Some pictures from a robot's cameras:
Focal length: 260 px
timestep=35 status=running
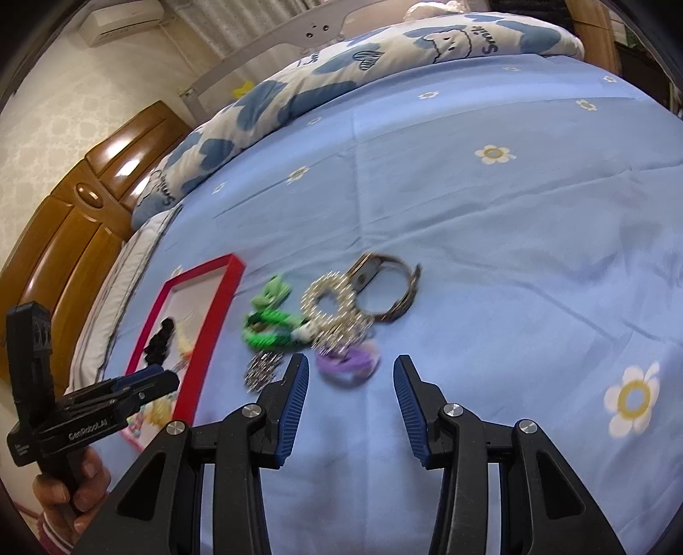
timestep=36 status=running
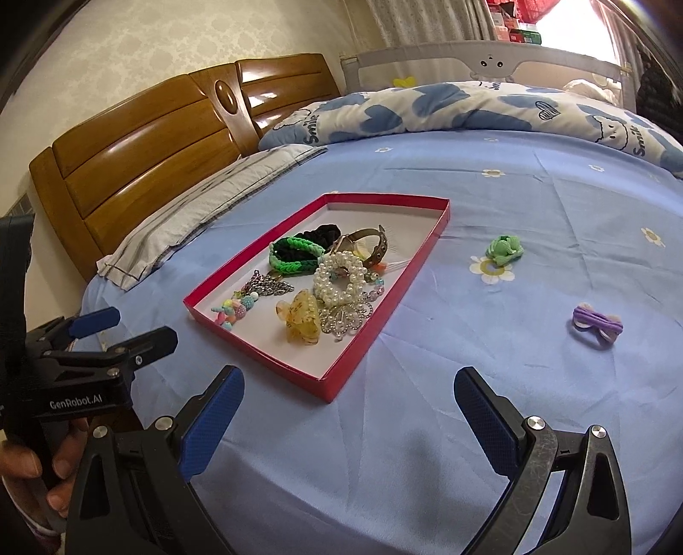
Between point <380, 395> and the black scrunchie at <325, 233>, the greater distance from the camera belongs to the black scrunchie at <325, 233>.
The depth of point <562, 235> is 23.8cm.
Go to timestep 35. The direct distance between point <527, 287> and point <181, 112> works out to 202.0cm.
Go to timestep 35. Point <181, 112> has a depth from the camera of 118.6cm.
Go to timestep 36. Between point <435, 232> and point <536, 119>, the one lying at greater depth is point <536, 119>.
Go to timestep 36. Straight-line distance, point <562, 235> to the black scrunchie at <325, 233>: 30.2cm.
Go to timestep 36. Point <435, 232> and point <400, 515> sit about 25.9cm from each other.
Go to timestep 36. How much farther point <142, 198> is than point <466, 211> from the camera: 34.6cm.
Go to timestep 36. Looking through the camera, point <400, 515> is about 9.7cm away.
